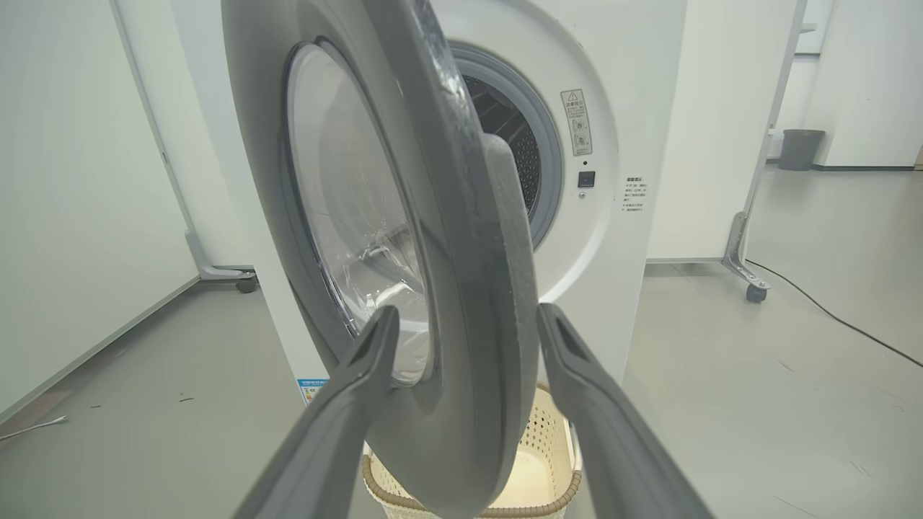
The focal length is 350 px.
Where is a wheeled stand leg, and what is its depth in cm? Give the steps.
Pixel: (732, 262)
Endpoints: (731, 230), (755, 302)
Size in the image = sqrt((755 - 731)**2 + (302 - 230)**2) = 76 px
True size ~ 24.0 cm
Distance from the camera = focal length * true size / size in the image = 350 * 24.0 / 76 = 110.5 cm
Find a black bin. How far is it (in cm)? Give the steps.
Pixel: (802, 139)
Endpoints: (798, 170), (804, 130)
Size in the image = sqrt((804 - 798)**2 + (170 - 130)**2) = 40 px
True size ~ 29.3 cm
Distance from the camera = focal length * true size / size in the image = 350 * 29.3 / 40 = 256.4 cm
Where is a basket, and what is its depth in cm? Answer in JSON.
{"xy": [546, 476], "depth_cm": 57.9}
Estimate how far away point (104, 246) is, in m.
0.885
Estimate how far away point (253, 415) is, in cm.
73.6
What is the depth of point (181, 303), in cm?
120.3
